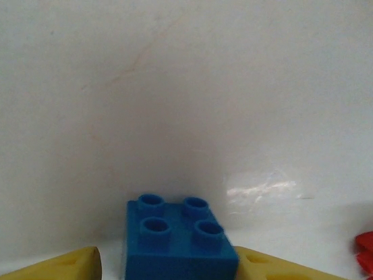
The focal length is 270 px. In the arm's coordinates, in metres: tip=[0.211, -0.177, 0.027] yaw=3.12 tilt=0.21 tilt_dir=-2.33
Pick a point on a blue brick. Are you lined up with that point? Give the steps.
Blue brick: at (174, 233)
Spot straight below the gripper: (161, 260)
Offset right in the picture ≈ 0.003 m
Offset up in the picture ≈ 0.016 m
Picture right, in the arm's axes = (cos(yaw), sin(yaw)) = (cos(3.12), sin(3.12)) = (-1.000, 0.022)
Picture up, in the arm's axes = (-sin(yaw), cos(yaw)) = (-0.022, -1.000)
Move = offset right · picture right + offset up · picture up = 0.003 · (-1.000, 0.022) + 0.016 · (-0.022, -1.000) = (-0.003, -0.016) m
New position = tip + move = (0.211, -0.177) + (-0.003, -0.016) = (0.208, -0.193) m
Length of the move = √((-0.003)² + (-0.016)²) = 0.016 m
Lined up (within 0.02 m)? 0.016 < 0.02, so yes
